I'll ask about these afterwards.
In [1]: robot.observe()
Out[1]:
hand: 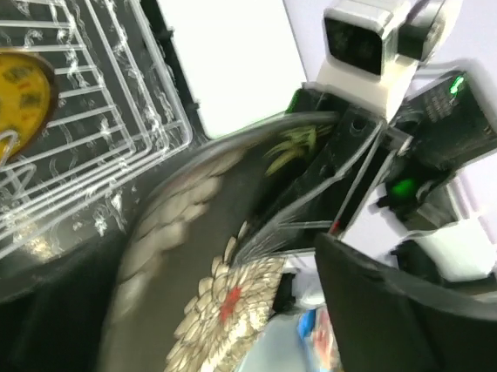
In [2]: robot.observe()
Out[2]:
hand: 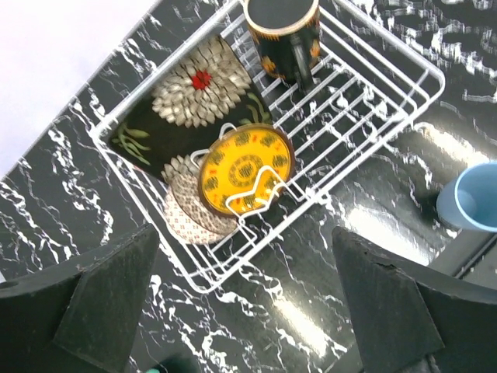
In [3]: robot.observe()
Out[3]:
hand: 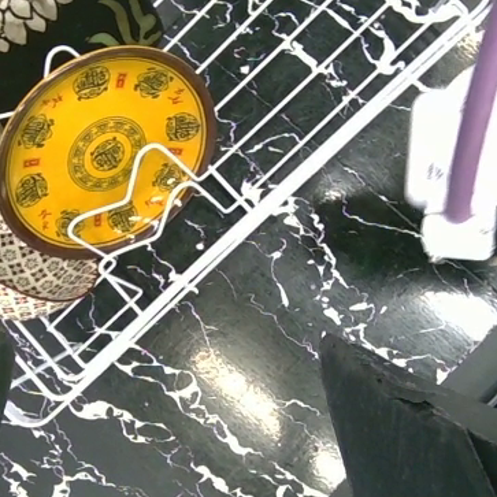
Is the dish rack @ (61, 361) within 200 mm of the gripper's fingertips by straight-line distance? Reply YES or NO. NO
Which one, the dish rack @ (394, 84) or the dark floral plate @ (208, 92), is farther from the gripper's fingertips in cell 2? dish rack
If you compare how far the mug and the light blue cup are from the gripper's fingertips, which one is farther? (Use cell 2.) light blue cup
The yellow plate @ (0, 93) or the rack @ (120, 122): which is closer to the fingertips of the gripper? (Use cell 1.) yellow plate
